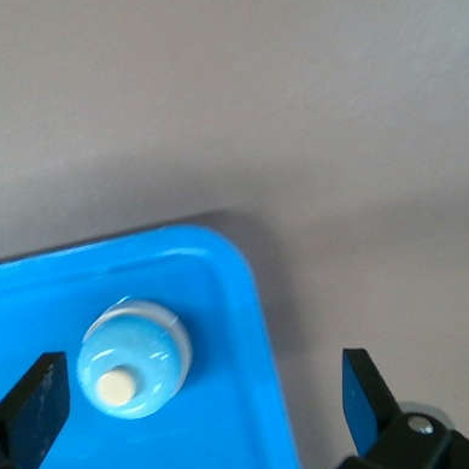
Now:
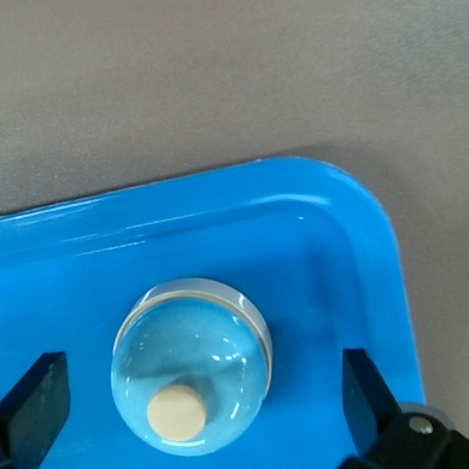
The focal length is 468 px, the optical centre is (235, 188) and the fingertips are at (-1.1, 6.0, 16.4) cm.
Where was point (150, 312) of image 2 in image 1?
[105, 323]
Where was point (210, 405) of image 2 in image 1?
[138, 382]
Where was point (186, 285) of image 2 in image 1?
[129, 305]
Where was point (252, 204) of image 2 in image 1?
[166, 254]
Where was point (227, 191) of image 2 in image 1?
[148, 246]
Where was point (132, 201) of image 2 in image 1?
[92, 252]
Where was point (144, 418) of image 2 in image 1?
[96, 392]
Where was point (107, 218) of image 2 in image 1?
[77, 263]
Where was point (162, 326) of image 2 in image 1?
[111, 332]
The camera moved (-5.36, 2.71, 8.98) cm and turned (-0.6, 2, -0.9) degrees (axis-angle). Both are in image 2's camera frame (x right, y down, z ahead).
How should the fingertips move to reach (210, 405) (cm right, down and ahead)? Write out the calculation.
Match in image 1: (138, 382)
Lens distortion: small
Without the rotation = (138, 382) rotated by (0.6, -2, 0.9) degrees = (118, 376)
Shift in x = 118 − 210 = -92 px
Pixels from centre = 118 − 235 = -117 px
Depth = (focal length × move right − pixels from centre × move ahead) / shift = (468 × (-5.36) − (-117) × 8.98) / (-92) = (-2508.48 − (-1050.66)) / (-92) = -1457.82 / (-92) = 15.8 cm
Right of the camera = (x − centre x) × depth / focal length = (210 − 235) × 15.8 / 468 = -0.8 cm
Down from the camera = (y − centre y) × depth / focal length = (405 − 188) × 15.8 / 468 = 7.3 cm
Offset = (right, down, depth) − fingertips = (-0.8, 7.3, 15.8) − (-1.1, 6.0, 16.4) = (0.3, 1.3, -0.6) cm
Between the fingers? maybe
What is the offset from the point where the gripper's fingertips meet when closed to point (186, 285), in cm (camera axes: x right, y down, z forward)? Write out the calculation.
Match in image 1: (129, 305)
Lens distortion: small
Without the rotation = (129, 305) rotated by (0.6, -2, 0.9) degrees = (110, 299)
Shift in x = 110 − 186 = -76 px
Pixels from centre = 110 − 235 = -125 px
Depth = (focal length × move right − pixels from centre × move ahead) / shift = (468 × (-5.36) − (-125) × 8.98) / (-76) = (-2508.48 − (-1122.5)) / (-76) = -1385.98 / (-76) = 18.2 cm
Right of the camera = (x − centre x) × depth / focal length = (186 − 235) × 18.2 / 468 = -1.9 cm
Down from the camera = (y − centre y) × depth / focal length = (285 − 188) × 18.2 / 468 = 3.8 cm
Offset = (right, down, depth) − fingertips = (-1.9, 3.8, 18.2) − (-1.1, 6.0, 16.4) = (-0.8, -2.2, 1.8) cm
Between the fingers? no
